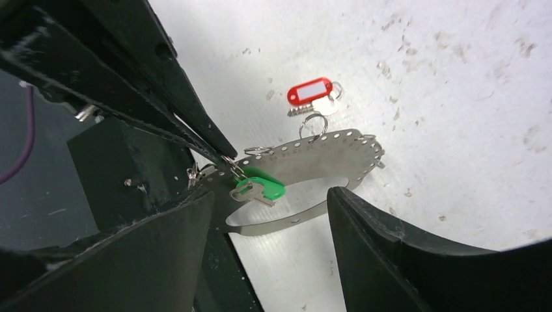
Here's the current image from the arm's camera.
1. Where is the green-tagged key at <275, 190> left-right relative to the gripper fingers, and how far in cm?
Right by 0.4 cm
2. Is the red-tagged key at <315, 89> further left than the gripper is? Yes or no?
No
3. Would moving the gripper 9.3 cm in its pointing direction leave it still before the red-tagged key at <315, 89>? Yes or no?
Yes
